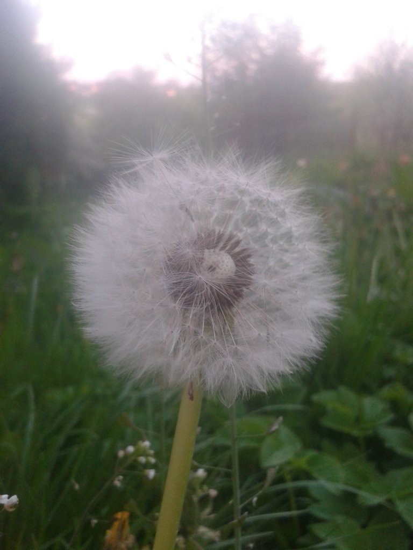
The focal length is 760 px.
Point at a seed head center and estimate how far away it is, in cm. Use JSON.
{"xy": [216, 266], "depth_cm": 13.9}
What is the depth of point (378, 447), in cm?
19.6
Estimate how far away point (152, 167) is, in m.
0.15
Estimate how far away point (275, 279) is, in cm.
14.9
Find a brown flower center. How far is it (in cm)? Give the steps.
Pixel: (208, 272)
Edges: (167, 287), (250, 258)
Apparent span = √((250 − 167)² + (287 − 258)²) = 88 px
True span ≈ 1.6 cm
Distance = focal length × true span / apparent span = 760 × 1.6 / 88 = 13.8 cm
